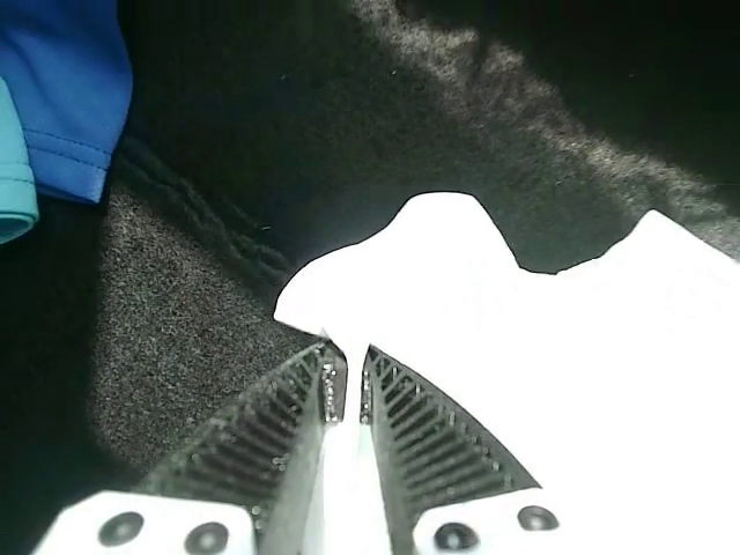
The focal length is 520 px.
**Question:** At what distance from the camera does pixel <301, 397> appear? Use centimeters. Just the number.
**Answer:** 11.5

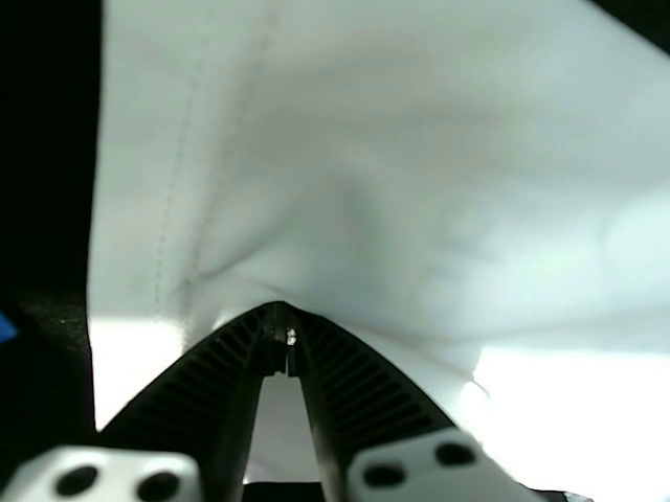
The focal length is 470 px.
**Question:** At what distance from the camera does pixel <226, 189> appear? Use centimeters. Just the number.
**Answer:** 13.4

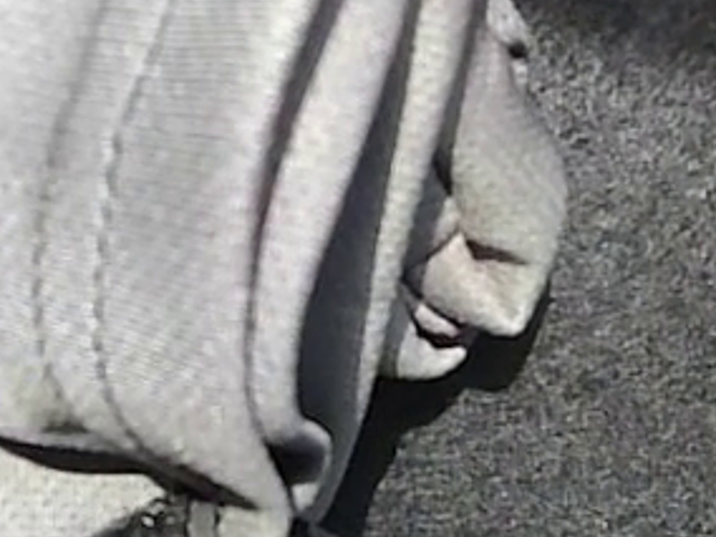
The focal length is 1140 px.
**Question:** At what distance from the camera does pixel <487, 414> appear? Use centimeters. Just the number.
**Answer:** 15.6

